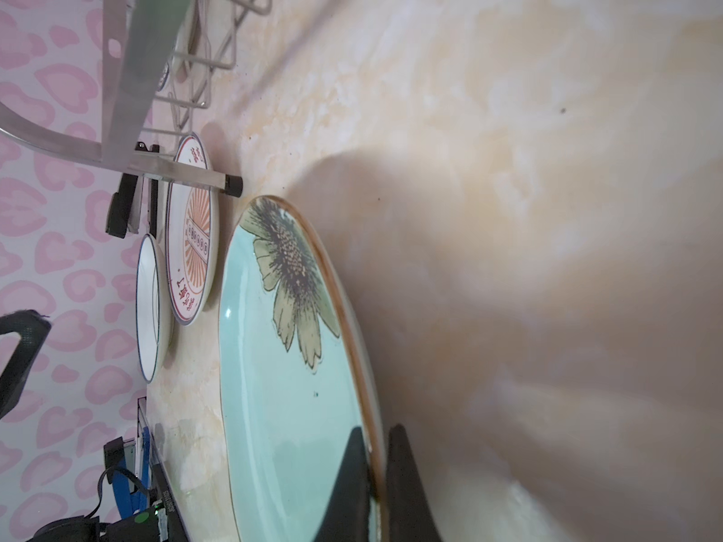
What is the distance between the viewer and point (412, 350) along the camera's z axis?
4.71 inches

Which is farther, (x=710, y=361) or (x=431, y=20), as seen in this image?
(x=431, y=20)

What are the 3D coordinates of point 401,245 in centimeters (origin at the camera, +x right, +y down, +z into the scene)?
(1.6, -1.0, 12.4)

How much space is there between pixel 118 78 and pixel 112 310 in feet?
2.168

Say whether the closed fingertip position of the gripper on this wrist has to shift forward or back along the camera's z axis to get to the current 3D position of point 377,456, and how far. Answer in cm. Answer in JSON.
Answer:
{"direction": "back", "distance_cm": 1.8}

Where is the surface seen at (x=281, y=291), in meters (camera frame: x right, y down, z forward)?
(-0.045, 0.011, 0.172)

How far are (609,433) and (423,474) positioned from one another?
2.67 inches

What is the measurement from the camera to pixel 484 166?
0.319ft

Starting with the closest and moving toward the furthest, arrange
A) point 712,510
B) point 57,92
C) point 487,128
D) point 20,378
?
point 712,510 < point 487,128 < point 20,378 < point 57,92

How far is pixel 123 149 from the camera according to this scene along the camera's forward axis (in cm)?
17.2

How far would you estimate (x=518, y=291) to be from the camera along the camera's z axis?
0.090 m

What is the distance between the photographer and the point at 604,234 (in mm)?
74

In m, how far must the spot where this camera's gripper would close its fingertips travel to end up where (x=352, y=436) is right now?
0.011

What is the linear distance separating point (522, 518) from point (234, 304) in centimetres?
19.2

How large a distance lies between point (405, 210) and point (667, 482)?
0.103 m

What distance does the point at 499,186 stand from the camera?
3.69 inches

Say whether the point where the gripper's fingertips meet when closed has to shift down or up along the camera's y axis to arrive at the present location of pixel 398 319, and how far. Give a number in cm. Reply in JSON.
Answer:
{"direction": "up", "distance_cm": 3.2}

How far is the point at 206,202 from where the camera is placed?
29.7 centimetres

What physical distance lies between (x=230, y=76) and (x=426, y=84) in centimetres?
23.0

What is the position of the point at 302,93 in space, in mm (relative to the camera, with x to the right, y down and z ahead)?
(-35, -99, 183)

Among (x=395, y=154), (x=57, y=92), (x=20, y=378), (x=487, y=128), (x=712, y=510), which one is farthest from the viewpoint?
(x=57, y=92)

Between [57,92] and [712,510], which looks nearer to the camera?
[712,510]

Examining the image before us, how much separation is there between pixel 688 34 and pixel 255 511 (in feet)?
0.853

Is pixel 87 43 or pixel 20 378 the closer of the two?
pixel 20 378

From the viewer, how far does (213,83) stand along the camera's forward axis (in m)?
0.308

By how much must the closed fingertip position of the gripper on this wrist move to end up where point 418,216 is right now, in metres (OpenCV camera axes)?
(0.019, -0.071, 0.024)

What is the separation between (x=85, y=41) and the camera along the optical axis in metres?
0.563
